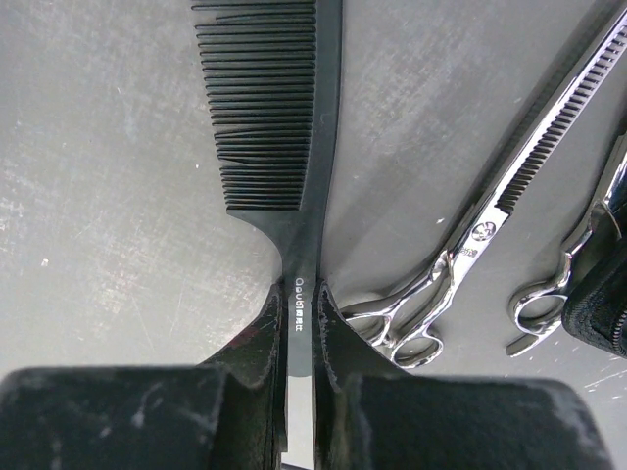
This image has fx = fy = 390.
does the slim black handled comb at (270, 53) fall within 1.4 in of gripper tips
no

